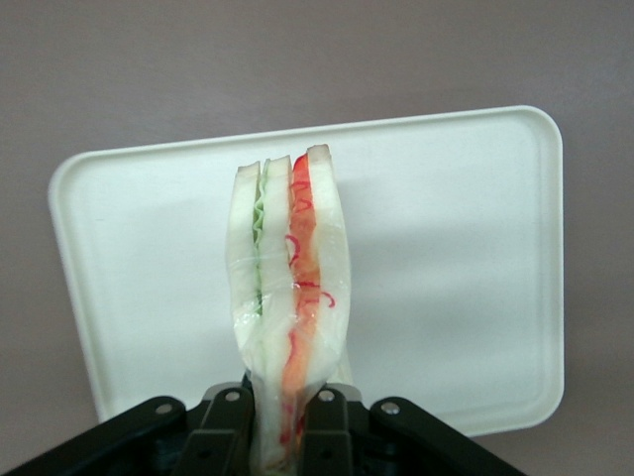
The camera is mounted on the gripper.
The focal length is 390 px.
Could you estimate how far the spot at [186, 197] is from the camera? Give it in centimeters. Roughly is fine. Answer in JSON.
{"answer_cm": 29}
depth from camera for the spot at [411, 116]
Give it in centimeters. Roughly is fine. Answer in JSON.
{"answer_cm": 30}
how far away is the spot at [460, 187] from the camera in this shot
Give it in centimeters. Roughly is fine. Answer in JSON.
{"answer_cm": 31}
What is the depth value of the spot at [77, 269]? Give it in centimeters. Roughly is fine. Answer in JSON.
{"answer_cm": 29}
